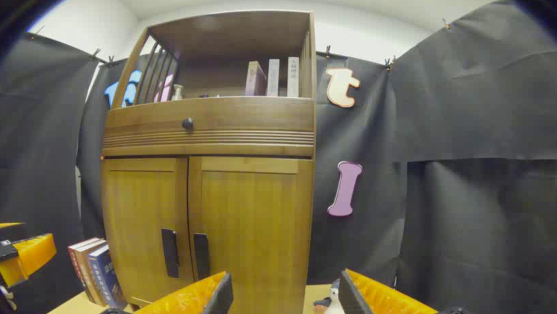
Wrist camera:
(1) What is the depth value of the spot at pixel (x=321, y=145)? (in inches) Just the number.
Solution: 42
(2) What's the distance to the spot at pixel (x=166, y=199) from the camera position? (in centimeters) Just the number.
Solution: 46
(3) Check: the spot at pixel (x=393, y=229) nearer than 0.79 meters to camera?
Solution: No.
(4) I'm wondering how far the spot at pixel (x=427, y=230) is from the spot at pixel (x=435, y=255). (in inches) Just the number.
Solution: 6
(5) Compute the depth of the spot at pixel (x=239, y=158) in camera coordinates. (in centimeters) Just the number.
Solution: 47
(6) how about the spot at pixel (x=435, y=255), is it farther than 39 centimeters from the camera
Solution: Yes.
